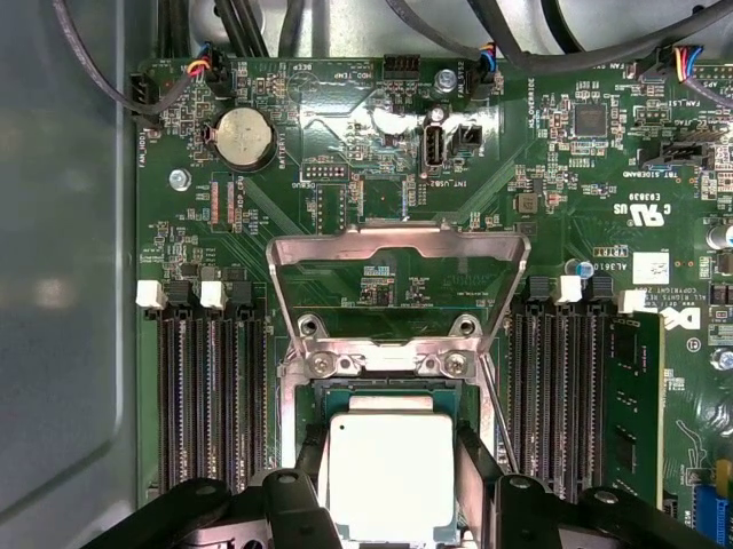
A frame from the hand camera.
Operator: Camera distance of the spot at pixel x=399, y=429? No need to be exact. Reply in plain English.
Robot: It's roughly 15 cm from the lens.
Operator: Find the depth of the spot at pixel x=633, y=252. No need to be exact. Reply in plain English.
Robot: The depth is 16 cm.
Operator: The spot at pixel x=569, y=474 is how far from the camera? No need to be exact. Reply in plain English.
Robot: Roughly 16 cm from the viewpoint.
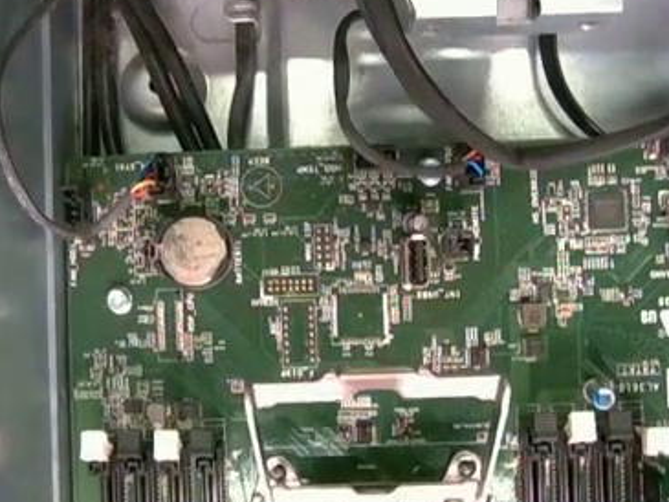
Operator: Camera distance of the spot at pixel x=132, y=15? No need to be exact. Reply in plain English.
Robot: It's roughly 23 cm from the lens.
Operator: Find the depth of the spot at pixel x=121, y=17. No need to be exact. Reply in plain English.
Robot: The depth is 23 cm.
Operator: The spot at pixel x=543, y=466 is how far from the camera? No need to be exact. Reply in plain English.
Robot: Roughly 21 cm from the viewpoint.
